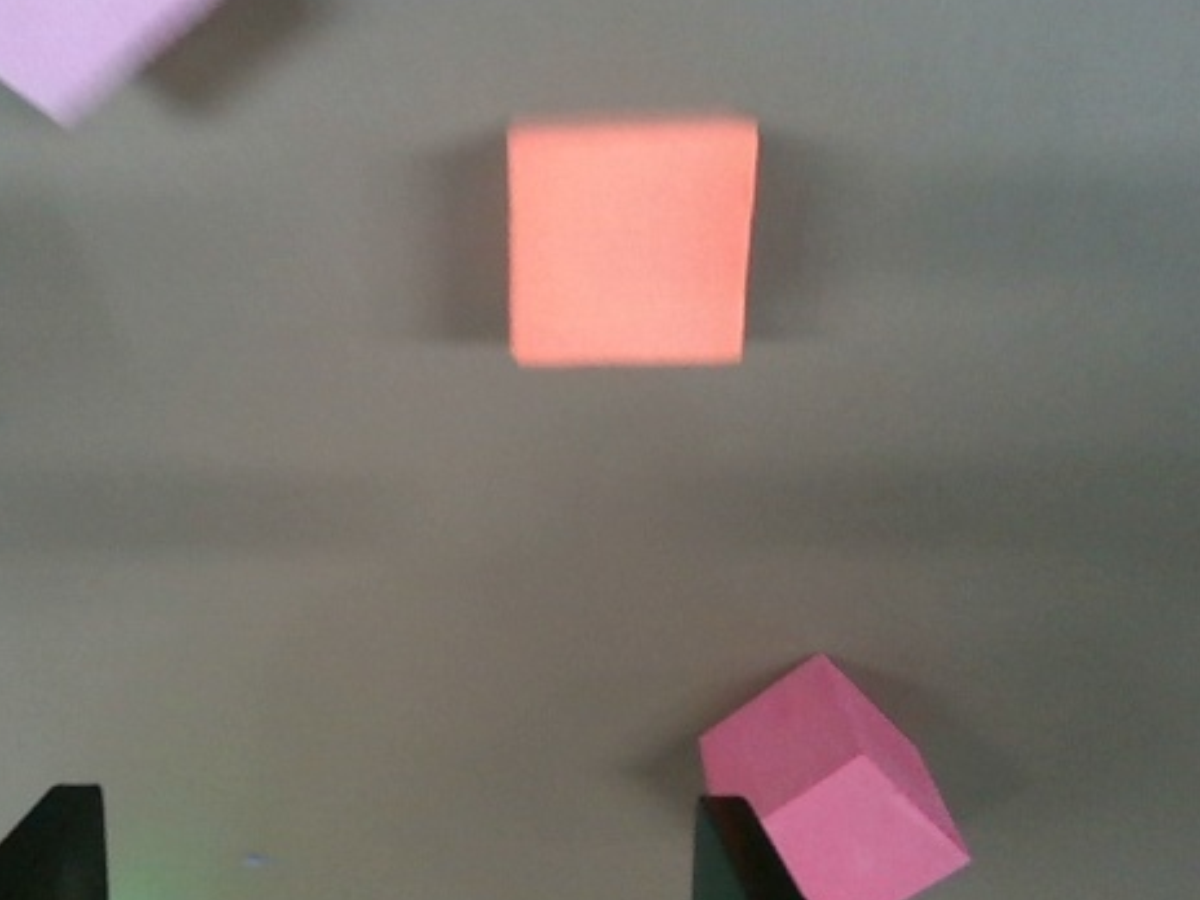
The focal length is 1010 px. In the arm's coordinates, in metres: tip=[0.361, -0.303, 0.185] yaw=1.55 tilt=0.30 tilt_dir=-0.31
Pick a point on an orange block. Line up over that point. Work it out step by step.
Orange block: at (629, 210)
Where the gripper would land: (482, 435)
Offset right in the picture ≈ 0.043 m
Offset up in the picture ≈ 0.084 m
Picture right, in the arm's axes = (cos(yaw), sin(yaw)) = (cos(1.55), sin(1.55)) = (0.021, 1.000)
Picture up, in the arm's axes = (-sin(yaw), cos(yaw)) = (-1.000, 0.021)
Move = offset right × picture right + offset up × picture up = 0.043 × (0.021, 1.000) + 0.084 × (-1.000, 0.021) = (-0.083, 0.045) m
Goal = tip + move = (0.361, -0.303) + (-0.083, 0.045) = (0.278, -0.258) m
Length of the move = √((-0.083)² + 0.045²) = 0.094 m
Lined up to begin with (within 0.02 m)? 0.094 ≥ 0.02, so no
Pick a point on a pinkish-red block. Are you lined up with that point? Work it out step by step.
Pinkish-red block: at (844, 792)
Where the gripper would land: (482, 435)
Offset right in the picture ≈ 0.119 m
Offset up in the picture ≈ -0.100 m
Picture right, in the arm's axes = (cos(yaw), sin(yaw)) = (cos(1.55), sin(1.55)) = (0.021, 1.000)
Picture up, in the arm's axes = (-sin(yaw), cos(yaw)) = (-1.000, 0.021)
Move = offset right × picture right + offset up × picture up = 0.119 × (0.021, 1.000) + (-0.100) × (-1.000, 0.021) = (0.102, 0.117) m
Goal = tip + move = (0.361, -0.303) + (0.102, 0.117) = (0.463, -0.186) m
Length of the move = √(0.102² + 0.117²) = 0.155 m
Lined up (within 0.02 m)? 0.155 ≥ 0.02, so no
